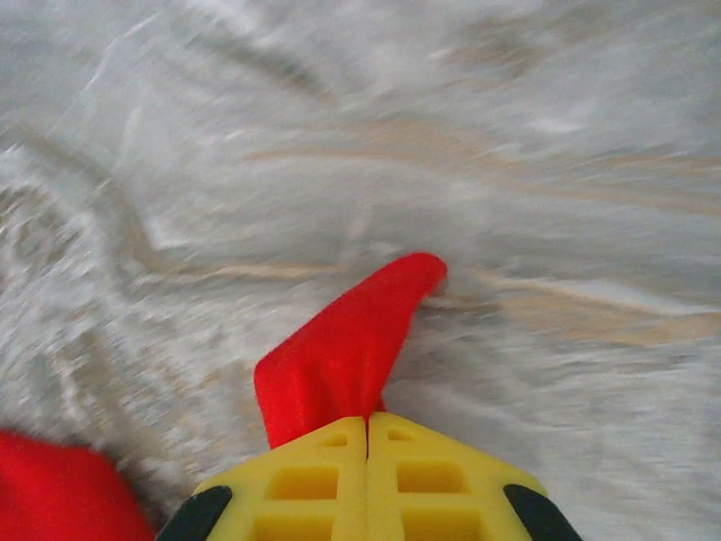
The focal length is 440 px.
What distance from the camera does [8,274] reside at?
0.18 metres

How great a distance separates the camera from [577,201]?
5.61 inches

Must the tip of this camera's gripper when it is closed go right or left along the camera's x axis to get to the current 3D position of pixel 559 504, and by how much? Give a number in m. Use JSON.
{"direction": "right", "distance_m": 0.059}

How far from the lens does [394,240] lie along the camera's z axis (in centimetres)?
15.3

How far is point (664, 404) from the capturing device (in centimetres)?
13.0

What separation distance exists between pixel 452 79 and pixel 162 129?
0.380 feet

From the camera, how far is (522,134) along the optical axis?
0.488 feet

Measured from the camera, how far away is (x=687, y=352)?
0.13 m

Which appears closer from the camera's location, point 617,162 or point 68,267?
point 617,162

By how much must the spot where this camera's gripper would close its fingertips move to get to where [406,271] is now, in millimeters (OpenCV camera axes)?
(13, -35, 50)

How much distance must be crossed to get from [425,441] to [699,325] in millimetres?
106

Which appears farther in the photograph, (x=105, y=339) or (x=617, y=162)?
(x=105, y=339)

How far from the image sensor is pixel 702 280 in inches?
5.21

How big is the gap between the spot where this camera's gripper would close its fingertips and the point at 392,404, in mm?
54

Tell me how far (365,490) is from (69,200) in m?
0.18

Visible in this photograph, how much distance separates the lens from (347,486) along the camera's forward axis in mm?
64

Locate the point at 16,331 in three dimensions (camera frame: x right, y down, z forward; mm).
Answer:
(-142, 25, 179)

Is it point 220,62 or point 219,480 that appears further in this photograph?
point 220,62

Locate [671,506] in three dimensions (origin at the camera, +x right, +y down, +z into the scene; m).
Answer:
(0.090, 0.068, 0.127)

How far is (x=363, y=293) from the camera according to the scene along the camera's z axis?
0.13 m

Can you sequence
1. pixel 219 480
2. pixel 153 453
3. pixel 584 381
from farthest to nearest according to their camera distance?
1. pixel 153 453
2. pixel 584 381
3. pixel 219 480

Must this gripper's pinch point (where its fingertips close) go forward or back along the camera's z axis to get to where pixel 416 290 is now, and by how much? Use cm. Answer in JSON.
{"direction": "forward", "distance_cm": 4.5}

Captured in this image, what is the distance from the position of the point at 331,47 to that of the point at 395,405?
13.4 centimetres

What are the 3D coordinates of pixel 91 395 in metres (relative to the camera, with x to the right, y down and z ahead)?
(-0.105, 0.048, 0.169)

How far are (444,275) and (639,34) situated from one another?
0.10 meters

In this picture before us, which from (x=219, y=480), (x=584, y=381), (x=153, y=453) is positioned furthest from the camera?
(x=153, y=453)

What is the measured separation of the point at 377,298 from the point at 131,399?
0.11 m
